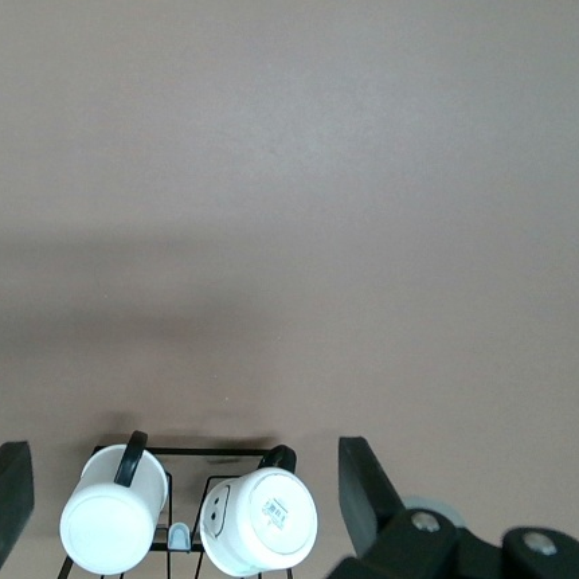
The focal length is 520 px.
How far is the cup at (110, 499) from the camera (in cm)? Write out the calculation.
Real span ≈ 8.6 cm
Edges: (77, 483), (156, 521)
Span in pixels = √((156 − 77)² + (521 − 483)²) = 88 px
Depth = focal length × real span ÷ span in pixels = 520 × 8.6 ÷ 88 = 50.8 cm
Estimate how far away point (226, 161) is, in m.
0.566
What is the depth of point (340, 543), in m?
0.645
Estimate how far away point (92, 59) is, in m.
0.549
